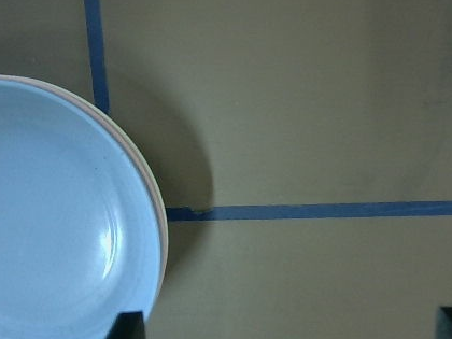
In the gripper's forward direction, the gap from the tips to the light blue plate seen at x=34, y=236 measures 7.9 inches.
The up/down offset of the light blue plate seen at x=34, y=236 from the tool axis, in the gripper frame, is 1.3 inches down.
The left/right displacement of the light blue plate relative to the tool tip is 6.7 inches left.
